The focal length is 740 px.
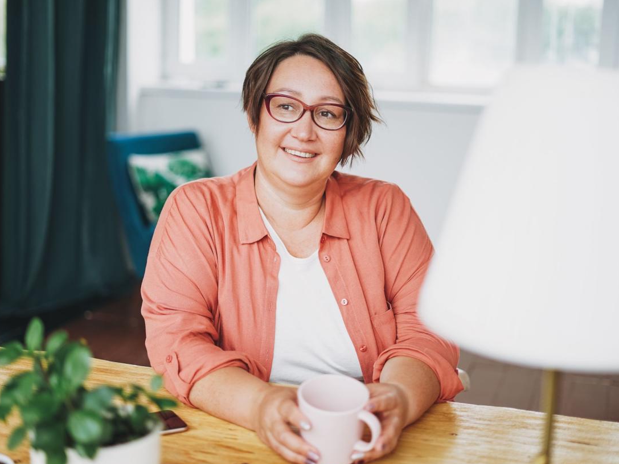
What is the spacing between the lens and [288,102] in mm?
1536

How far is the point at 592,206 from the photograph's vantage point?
0.59 metres

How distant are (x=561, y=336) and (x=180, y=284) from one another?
2.89ft

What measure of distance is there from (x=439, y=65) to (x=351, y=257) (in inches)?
113

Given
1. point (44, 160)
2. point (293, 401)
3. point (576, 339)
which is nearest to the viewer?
point (576, 339)

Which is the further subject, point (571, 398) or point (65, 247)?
point (65, 247)

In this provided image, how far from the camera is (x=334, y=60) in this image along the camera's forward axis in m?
1.52

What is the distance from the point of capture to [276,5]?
429 centimetres

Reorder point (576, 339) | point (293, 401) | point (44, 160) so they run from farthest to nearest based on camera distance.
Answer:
point (44, 160)
point (293, 401)
point (576, 339)

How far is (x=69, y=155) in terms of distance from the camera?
375cm

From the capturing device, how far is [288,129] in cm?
152

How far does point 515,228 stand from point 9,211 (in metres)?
3.37

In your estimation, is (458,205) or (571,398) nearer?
(458,205)

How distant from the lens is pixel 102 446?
0.80 metres

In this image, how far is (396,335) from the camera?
4.91 ft

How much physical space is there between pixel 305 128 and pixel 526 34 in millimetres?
2796

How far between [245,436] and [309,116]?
0.71 meters

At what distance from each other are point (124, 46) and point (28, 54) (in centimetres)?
74

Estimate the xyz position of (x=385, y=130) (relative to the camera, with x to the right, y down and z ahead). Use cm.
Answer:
(40, -53, 389)

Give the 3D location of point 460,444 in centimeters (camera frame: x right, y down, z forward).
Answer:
(21, 30, 104)

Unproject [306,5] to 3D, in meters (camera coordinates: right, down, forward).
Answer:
(-0.02, -1.30, 4.23)

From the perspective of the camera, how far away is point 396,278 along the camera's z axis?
1510mm
